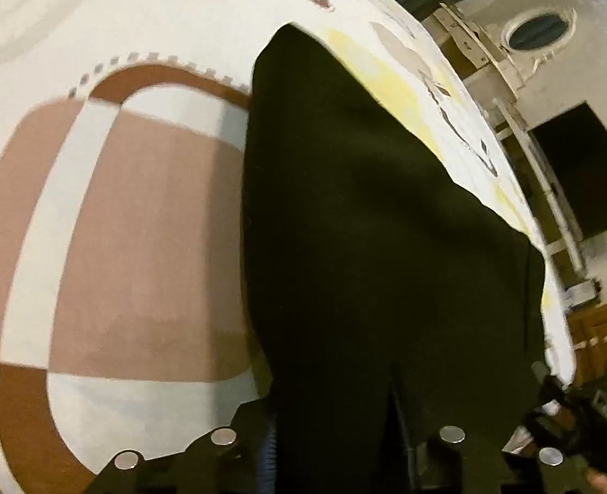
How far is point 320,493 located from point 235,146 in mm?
161

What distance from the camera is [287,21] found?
298 millimetres

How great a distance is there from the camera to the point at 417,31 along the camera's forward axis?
1.023 meters

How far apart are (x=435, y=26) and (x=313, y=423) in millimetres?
3094

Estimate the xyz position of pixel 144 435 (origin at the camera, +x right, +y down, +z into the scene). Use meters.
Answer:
(-0.053, 0.058, 0.085)

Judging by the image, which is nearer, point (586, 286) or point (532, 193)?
point (586, 286)

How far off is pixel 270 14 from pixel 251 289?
302 millimetres

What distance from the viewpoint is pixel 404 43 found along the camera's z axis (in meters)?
0.652

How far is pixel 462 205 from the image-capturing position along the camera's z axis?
0.684ft

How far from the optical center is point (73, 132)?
11.2 centimetres

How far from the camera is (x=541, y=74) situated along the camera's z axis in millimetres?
1765

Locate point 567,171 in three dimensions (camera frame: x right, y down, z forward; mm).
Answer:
(1482, -498, 1428)

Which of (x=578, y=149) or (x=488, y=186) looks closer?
(x=488, y=186)

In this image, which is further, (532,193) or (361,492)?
(532,193)

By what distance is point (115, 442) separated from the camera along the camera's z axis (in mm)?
78

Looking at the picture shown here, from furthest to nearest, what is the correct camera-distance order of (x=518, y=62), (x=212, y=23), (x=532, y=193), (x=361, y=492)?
(x=518, y=62)
(x=532, y=193)
(x=212, y=23)
(x=361, y=492)

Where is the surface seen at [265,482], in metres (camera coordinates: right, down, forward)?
(-0.011, 0.055, 0.065)

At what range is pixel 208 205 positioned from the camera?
14.2cm

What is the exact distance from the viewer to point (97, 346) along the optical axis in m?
0.090

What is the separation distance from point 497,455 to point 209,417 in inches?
3.64

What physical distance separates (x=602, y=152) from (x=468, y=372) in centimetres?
202.1

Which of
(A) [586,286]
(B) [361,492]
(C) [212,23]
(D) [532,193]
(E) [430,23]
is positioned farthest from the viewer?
(E) [430,23]

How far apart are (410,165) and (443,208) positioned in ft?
0.112
